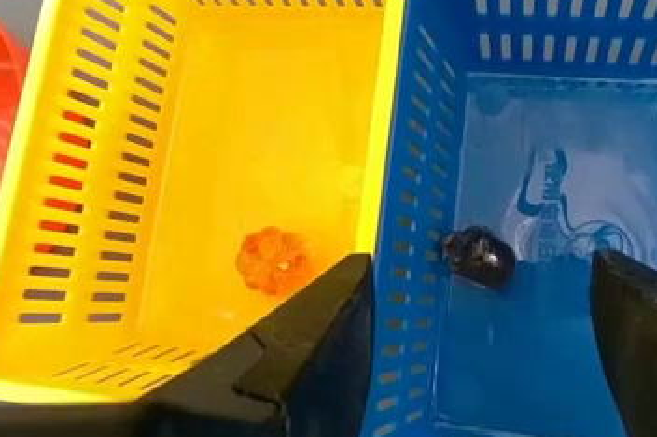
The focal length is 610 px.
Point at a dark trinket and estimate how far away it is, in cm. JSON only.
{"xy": [478, 254], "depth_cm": 19.1}
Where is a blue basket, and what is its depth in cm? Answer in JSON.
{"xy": [622, 208], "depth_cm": 20.0}
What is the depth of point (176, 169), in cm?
22.9
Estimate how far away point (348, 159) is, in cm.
21.8
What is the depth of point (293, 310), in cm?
8.2
